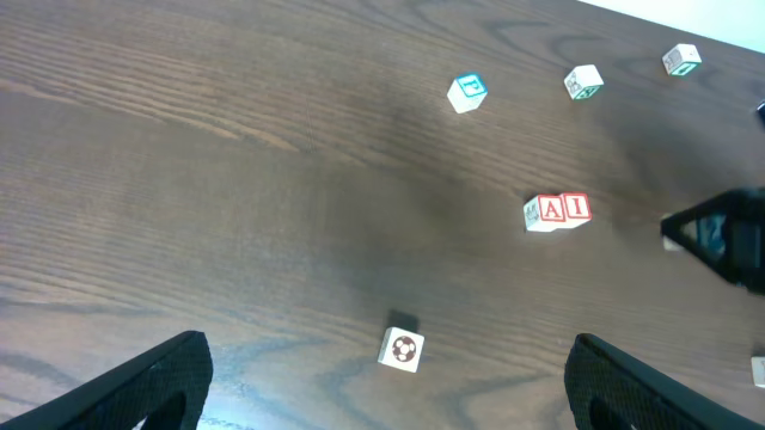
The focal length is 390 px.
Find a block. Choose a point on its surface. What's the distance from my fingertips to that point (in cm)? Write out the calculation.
Where the fingertips would meet: pixel (381, 352), depth ≈ 9.5 cm
Block: pixel (402, 342), depth ≈ 33.2 cm
Ahead = object depth − fingertip depth = 33.2 − 9.5 = 23.7 cm
Right of the fingertips ≈ 1.5 cm
Down from the fingertips ≈ 7.5 cm
Total distance = √(ahead² + right² + down²) = √(23.7² + 1.5² + 7.5²) = 24.9 cm
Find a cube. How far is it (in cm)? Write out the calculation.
Location: (582, 81)
Opposite edges: (575, 67), (590, 96)
Size in the image = √((590 − 575)² + (96 − 67)²) = 33 px
Real size ≈ 4.2 cm
Depth = focal length × real size / size in the image = 390 × 4.2 / 33 = 49.6 cm
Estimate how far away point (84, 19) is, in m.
0.42
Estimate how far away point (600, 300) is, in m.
0.41
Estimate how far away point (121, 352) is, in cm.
31.8
